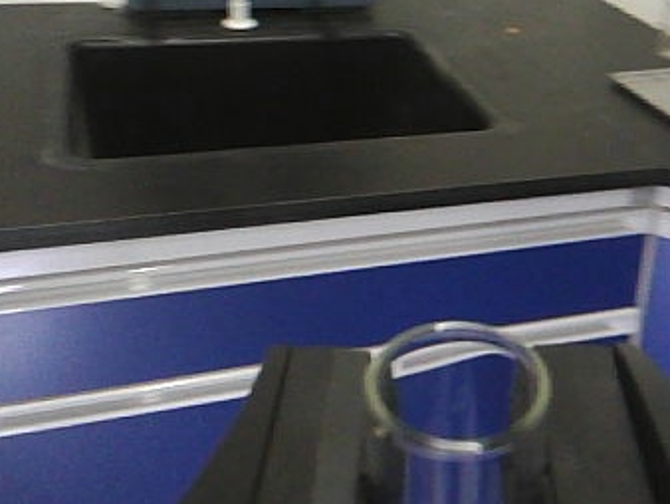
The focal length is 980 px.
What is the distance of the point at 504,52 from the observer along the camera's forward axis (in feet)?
4.708

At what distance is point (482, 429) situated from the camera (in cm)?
11.3

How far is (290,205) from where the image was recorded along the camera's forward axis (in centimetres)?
100.0

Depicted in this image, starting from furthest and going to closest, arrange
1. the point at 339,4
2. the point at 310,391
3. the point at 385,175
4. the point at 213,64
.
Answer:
the point at 339,4 → the point at 213,64 → the point at 385,175 → the point at 310,391

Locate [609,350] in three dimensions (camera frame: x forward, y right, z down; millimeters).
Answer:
(116, 33, 12)

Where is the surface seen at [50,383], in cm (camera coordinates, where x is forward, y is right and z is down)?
(105.6, -28.4, 13.1)

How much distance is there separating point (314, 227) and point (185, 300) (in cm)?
15.2

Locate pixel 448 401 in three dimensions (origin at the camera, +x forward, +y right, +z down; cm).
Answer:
(11.4, 1.3, 1.7)

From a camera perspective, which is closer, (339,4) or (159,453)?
(159,453)

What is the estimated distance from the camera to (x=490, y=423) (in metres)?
0.113

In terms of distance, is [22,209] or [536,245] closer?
[22,209]

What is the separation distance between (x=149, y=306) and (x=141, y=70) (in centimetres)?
50.5

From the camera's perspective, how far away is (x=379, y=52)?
1.501m

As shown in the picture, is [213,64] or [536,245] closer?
[536,245]

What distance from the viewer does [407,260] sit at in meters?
1.093

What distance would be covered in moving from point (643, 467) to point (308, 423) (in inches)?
1.37

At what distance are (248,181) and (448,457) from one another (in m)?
0.950

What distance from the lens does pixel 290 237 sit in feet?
3.386

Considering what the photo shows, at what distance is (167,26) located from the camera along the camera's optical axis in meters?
1.474

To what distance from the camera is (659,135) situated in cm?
116.6

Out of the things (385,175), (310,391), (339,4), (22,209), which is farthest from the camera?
(339,4)

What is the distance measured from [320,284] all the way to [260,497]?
986mm

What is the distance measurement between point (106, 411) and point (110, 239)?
0.710ft
